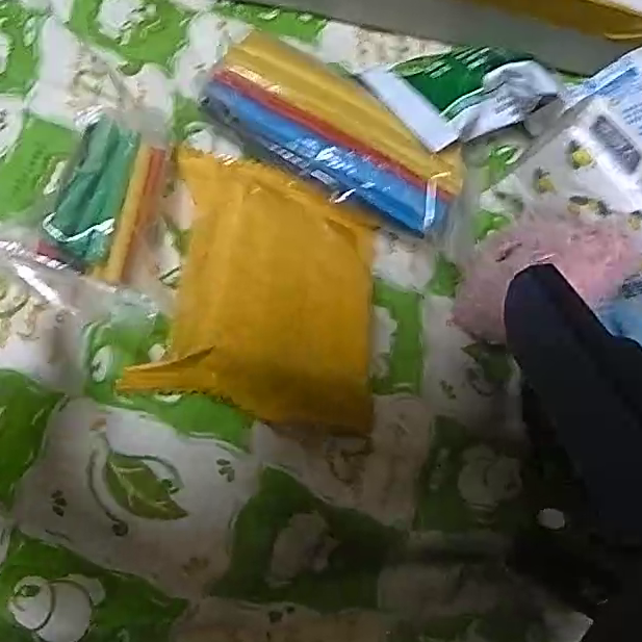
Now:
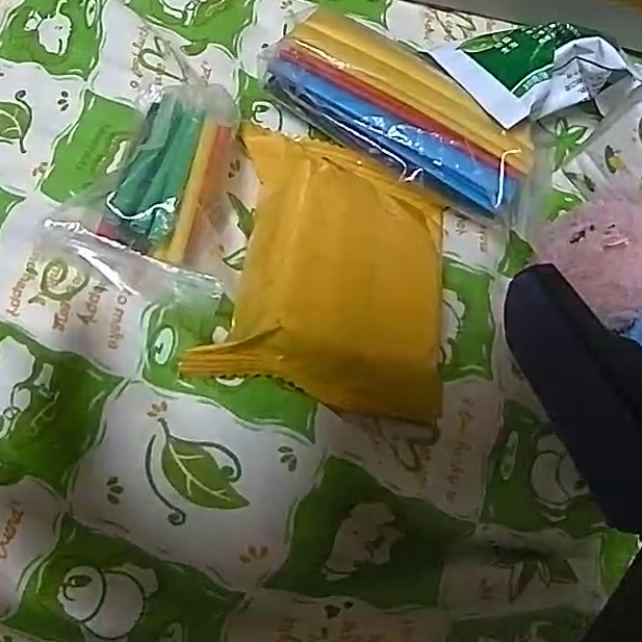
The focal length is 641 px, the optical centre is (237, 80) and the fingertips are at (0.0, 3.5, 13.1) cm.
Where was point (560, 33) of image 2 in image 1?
[491, 58]
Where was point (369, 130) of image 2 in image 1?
[301, 153]
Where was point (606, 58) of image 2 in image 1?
[536, 82]
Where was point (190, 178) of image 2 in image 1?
[126, 200]
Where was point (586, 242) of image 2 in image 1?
[513, 260]
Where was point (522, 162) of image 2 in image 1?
[452, 184]
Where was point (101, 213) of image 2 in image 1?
[40, 234]
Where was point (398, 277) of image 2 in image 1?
[329, 295]
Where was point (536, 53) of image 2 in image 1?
[465, 78]
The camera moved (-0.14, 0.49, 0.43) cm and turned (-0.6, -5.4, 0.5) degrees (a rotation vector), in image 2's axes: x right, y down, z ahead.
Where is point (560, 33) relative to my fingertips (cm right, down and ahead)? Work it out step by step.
Same point in image 1: (491, 58)
Lens distortion: too large to triangulate
Depth by eye ≈ 18.5 cm
Right of the camera ≈ 10.3 cm
Down from the camera ≈ -1.5 cm
Offset = (right, down, depth) - fingertips = (10.3, -1.5, 18.5) - (0.0, 3.5, 13.1) = (10.3, -5.0, 5.4) cm
Would closing now pinch that exact spot? no
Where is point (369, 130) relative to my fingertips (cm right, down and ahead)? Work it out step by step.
Same point in image 1: (301, 153)
Lens distortion: small
Corrected for the turn = (301, 153) rotated by (0.6, 5.4, -0.5) degrees = (363, 146)
Disparity in y = 146 - 130 = 16 px
Pixels from centre = 146 - 80 = 66 px
Depth = (focal length · move down - pixels from centre · move ahead) / disparity = (641 · 0.49 - 66 · 0.43) / 16 = (314.09 - 28.38) / 16 = 285.71 / 16 = 17.9 cm
Right of the camera = (x - centre x) · depth / focal length = (369 - 237) · 17.9 / 641 = 3.7 cm
Down from the camera = (y - centre y) · depth / focal length = (130 - 80) · 17.9 / 641 = 1.4 cm
Offset = (right, down, depth) - fingertips = (3.7, 1.4, 17.9) - (0.0, 3.5, 13.1) = (3.7, -2.1, 4.8) cm
Would closing now pinch that exact spot? no
